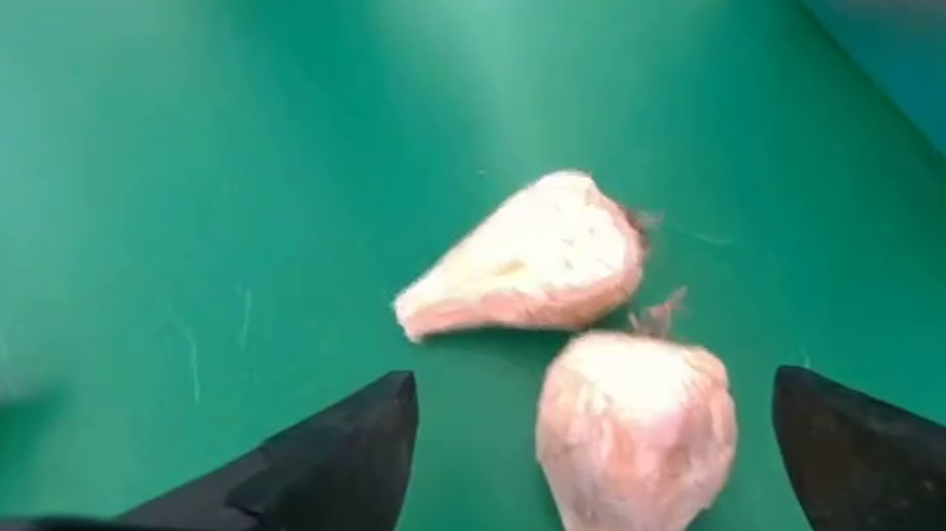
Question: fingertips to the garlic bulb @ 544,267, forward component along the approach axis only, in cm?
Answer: 4.5cm along the approach axis.

